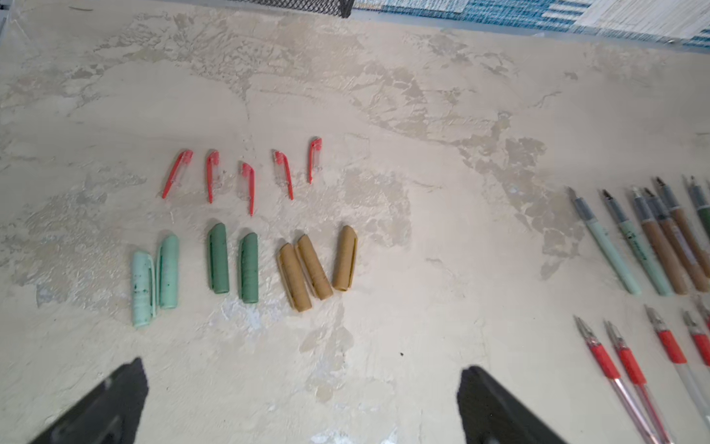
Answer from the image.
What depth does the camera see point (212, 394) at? About 25 centimetres.
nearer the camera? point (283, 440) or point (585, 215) Point (283, 440).
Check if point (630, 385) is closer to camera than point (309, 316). No.
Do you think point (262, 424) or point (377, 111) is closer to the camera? Point (262, 424).
